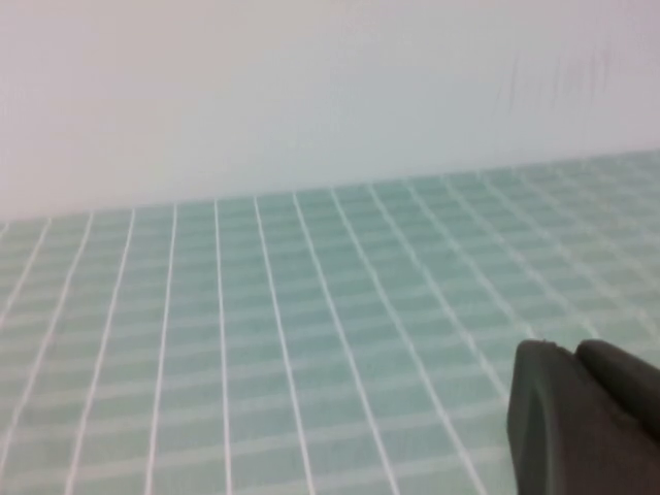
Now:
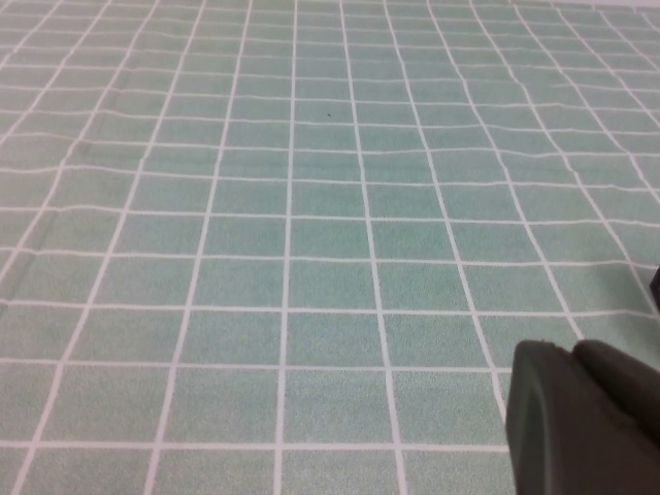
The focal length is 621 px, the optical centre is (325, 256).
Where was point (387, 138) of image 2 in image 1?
[311, 347]
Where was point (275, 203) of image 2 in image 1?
[214, 442]
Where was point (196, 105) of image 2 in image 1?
[132, 343]
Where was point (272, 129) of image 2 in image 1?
[205, 356]
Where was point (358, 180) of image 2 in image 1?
[289, 401]
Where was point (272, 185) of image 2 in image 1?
[210, 421]
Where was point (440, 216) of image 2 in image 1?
[367, 426]
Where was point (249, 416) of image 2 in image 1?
out of view
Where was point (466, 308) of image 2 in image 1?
out of view
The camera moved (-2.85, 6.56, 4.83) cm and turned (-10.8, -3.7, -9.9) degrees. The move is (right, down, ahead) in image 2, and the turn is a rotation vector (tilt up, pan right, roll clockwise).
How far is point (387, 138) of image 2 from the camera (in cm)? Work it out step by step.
In image 1: (311, 347)
Lens distortion: small
With the camera's turn undone = (311, 347) rotated by (10.8, 3.7, 9.9) degrees = (346, 230)
Parallax in y = 230 - 138 = 92 px
Pixels from centre = 230 - 256 = -26 px
Depth = (focal length * move down - pixels from centre * move ahead) / parallax = (621 * 6.56 - (-26) * 4.83) / 92 = (4073.76 - (-125.58)) / 92 = 4199.34 / 92 = 45.6 cm
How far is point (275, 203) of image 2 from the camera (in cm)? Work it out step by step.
In image 1: (214, 442)
Lens distortion: small
With the camera's turn undone = (214, 442) rotated by (10.8, 3.7, 9.9) degrees = (239, 302)
Parallax in y = 302 - 203 = 99 px
Pixels from centre = 302 - 256 = 46 px
Depth = (focal length * move down - pixels from centre * move ahead) / parallax = (621 * 6.56 - 46 * 4.83) / 99 = (4073.76 - 222.18) / 99 = 3851.58 / 99 = 38.9 cm
